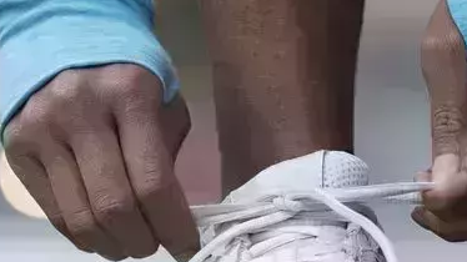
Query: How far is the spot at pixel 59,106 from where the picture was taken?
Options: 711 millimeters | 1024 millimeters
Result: 711 millimeters
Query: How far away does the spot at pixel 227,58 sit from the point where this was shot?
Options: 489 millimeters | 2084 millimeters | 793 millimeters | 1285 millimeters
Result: 793 millimeters
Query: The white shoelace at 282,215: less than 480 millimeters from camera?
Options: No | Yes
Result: No
